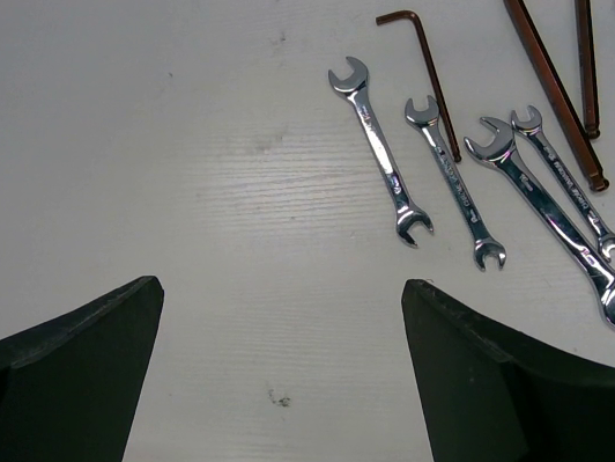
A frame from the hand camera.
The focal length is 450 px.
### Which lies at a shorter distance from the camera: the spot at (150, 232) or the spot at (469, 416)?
The spot at (469, 416)

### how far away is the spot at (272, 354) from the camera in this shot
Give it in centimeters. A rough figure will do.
32 centimetres

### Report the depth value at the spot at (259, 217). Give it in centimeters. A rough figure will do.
34 centimetres

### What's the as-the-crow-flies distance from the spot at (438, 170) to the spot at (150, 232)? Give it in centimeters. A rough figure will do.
22 centimetres

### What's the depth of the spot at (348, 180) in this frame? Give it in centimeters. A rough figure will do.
33 centimetres

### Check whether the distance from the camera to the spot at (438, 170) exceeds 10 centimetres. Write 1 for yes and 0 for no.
1

